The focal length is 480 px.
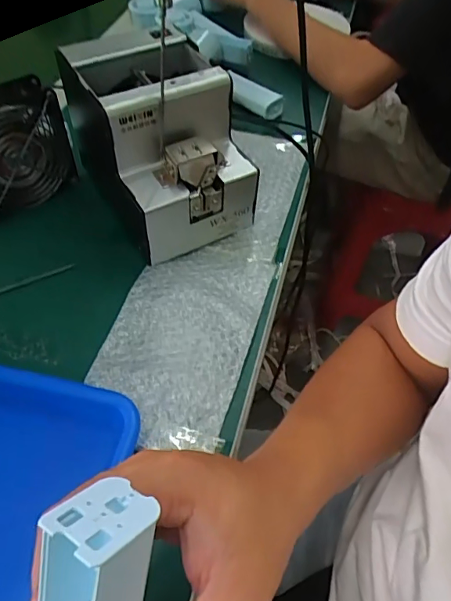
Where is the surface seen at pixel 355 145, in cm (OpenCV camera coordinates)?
(23.7, -28.1, 86.7)

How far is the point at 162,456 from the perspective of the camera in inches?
8.21

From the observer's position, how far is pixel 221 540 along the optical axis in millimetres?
197

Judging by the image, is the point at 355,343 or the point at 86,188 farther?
the point at 86,188

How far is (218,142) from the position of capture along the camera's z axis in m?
0.47

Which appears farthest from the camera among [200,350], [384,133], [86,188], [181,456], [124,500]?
[384,133]

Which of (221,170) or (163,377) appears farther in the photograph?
(221,170)

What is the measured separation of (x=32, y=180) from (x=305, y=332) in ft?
2.98

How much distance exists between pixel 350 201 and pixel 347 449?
3.922 feet

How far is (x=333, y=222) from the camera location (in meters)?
1.42

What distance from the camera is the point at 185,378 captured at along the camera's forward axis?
1.312 ft

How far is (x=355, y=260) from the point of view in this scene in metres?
1.29

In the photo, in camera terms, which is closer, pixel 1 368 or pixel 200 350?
pixel 1 368

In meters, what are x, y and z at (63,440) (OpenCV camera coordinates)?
(-0.127, 0.110, 0.373)

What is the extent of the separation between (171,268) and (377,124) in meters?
0.64

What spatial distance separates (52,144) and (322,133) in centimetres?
36.4

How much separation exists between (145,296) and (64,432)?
14.2cm

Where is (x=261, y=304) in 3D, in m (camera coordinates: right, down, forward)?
(0.034, 0.004, 0.458)

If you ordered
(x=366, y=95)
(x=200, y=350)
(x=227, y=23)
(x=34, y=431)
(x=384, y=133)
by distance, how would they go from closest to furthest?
1. (x=34, y=431)
2. (x=200, y=350)
3. (x=366, y=95)
4. (x=227, y=23)
5. (x=384, y=133)

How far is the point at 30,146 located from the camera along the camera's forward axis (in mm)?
495

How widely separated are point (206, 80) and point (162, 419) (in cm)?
30.4

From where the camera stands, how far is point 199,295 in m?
0.45

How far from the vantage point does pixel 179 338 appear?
0.43 m
